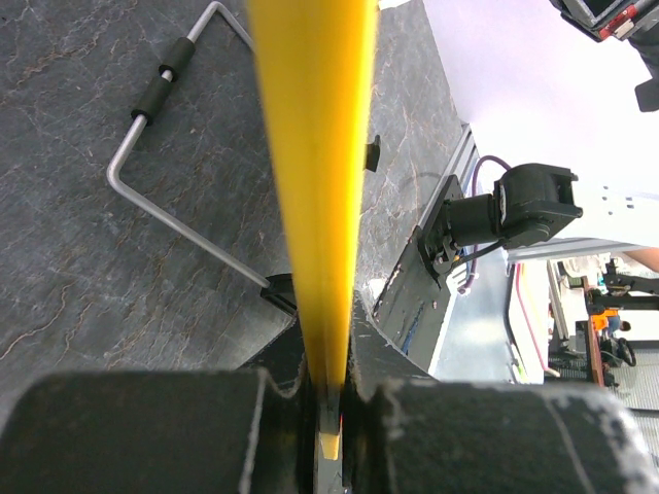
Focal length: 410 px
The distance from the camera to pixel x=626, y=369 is 144.8 in.
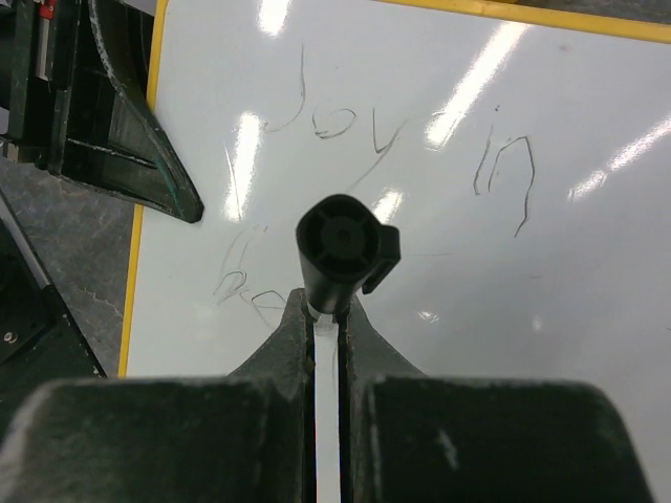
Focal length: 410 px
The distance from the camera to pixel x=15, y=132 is 8.5 in.
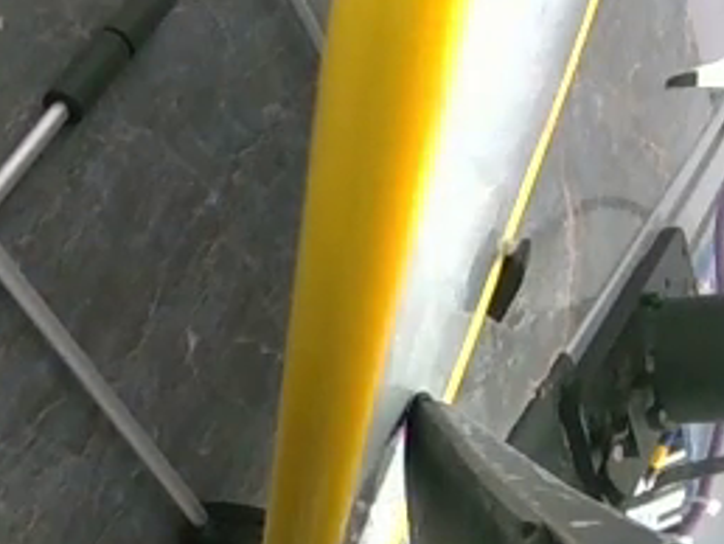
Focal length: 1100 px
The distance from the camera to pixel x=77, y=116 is 10.2 in.
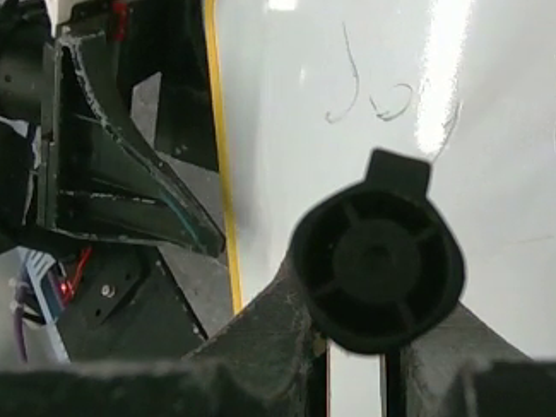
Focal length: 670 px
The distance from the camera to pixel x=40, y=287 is 25.7 in.
